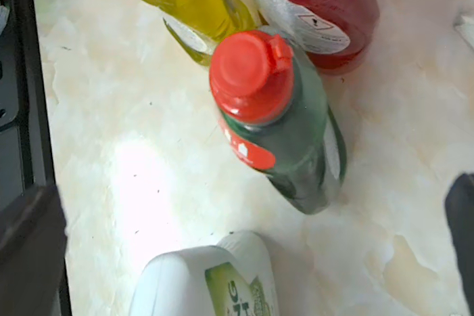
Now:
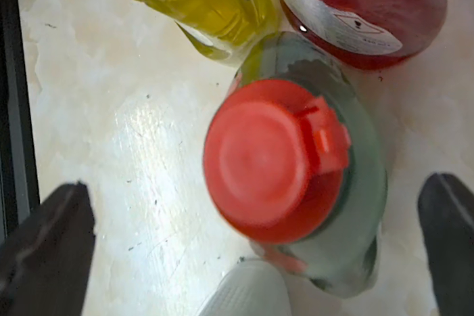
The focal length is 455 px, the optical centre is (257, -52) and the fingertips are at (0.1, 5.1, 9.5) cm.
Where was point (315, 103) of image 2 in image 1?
[274, 36]
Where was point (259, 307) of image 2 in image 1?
[245, 255]
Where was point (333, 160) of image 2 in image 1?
[283, 62]
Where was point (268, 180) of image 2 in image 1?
[247, 72]
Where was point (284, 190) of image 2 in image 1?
[256, 77]
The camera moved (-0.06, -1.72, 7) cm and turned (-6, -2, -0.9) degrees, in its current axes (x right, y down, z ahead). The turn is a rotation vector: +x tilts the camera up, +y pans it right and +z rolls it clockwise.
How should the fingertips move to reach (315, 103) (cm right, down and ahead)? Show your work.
Match in image 1: (274, 36)
Lens distortion: small
Corrected for the turn = (274, 36) rotated by (6, 2, 0.9) degrees = (289, -12)
Disparity in y = -12 - 103 = -115 px
Pixels from centre = -12 - (-52) = 40 px
Depth = (focal length × move down - pixels from centre × move ahead) / disparity = (455 × (-1.72) - 40 × 7) / (-115) = (-782.6 - 280) / (-115) = -1062.6 / (-115) = 9.2 cm
Right of the camera ≈ 1.2 cm
Down from the camera ≈ 2.9 cm
From the fingertips = (right, down, depth) - fingertips = (1.2, 2.9, 9.2) - (0.1, 5.1, 9.5) = (1.1, -2.2, -0.3) cm
Between the fingers? no
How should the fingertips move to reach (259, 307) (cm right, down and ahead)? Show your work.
Match in image 1: (245, 255)
Lens distortion: small
Corrected for the turn = (245, 255) rotated by (6, 2, 0.9) degrees = (257, 190)
Disparity in y = 190 - 307 = -117 px
Pixels from centre = 190 - (-52) = 242 px
Depth = (focal length × move down - pixels from centre × move ahead) / disparity = (455 × (-1.72) - 242 × 7) / (-117) = (-782.6 - 1694) / (-117) = -2476.6 / (-117) = 21.2 cm
Right of the camera ≈ 0.1 cm
Down from the camera ≈ 15.7 cm
From the fingertips = (right, down, depth) - fingertips = (0.1, 15.7, 21.2) - (0.1, 5.1, 9.5) = (0.0, 10.6, 11.7) cm
Between the fingers? no
